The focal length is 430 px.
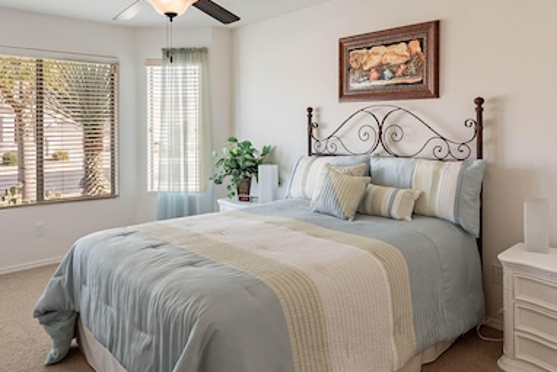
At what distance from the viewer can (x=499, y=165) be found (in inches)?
119

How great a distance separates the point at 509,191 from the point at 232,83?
10.8 feet

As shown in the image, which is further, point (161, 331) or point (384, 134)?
point (384, 134)

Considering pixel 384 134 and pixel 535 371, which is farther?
pixel 384 134

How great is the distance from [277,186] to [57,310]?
95.6 inches

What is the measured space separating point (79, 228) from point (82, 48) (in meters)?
1.99

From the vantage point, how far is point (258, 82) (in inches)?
189

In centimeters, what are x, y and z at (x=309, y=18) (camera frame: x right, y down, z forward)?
(31, -166, 413)

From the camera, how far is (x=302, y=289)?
1.93 m

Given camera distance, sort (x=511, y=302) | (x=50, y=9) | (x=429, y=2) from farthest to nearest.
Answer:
(x=50, y=9) > (x=429, y=2) > (x=511, y=302)

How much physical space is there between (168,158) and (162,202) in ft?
1.69

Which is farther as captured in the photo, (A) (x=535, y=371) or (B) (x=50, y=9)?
(B) (x=50, y=9)

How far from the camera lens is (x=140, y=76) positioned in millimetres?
5047

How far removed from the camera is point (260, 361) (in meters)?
1.70

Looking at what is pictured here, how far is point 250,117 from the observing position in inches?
196

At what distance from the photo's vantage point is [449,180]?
2942 millimetres

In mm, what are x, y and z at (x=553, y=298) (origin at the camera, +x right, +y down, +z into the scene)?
(1484, 594, 2451)

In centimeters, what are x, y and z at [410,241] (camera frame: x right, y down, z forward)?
(75, 31, 254)

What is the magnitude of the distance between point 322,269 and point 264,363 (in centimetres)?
53

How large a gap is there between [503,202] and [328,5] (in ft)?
7.52

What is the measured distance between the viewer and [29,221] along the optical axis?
14.8 feet

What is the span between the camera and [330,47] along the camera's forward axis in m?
3.98

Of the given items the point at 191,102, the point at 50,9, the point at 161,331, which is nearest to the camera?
the point at 161,331
